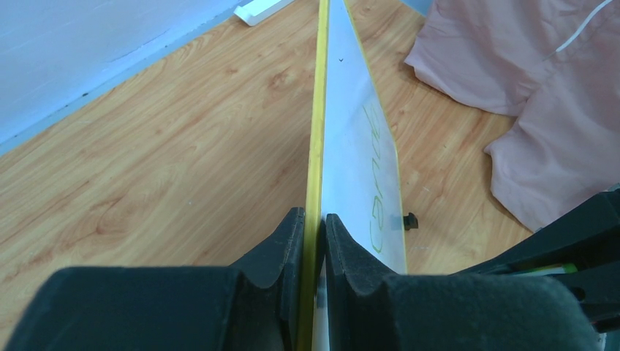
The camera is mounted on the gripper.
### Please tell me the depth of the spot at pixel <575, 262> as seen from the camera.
The camera is 211 millimetres from the spot at pixel <575, 262>.

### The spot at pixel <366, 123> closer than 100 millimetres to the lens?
No.

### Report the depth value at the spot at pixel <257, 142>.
Maybe 441 millimetres.

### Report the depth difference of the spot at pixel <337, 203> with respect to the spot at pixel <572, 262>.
I'd say -48 millimetres.

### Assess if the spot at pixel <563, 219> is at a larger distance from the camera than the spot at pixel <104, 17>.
No.

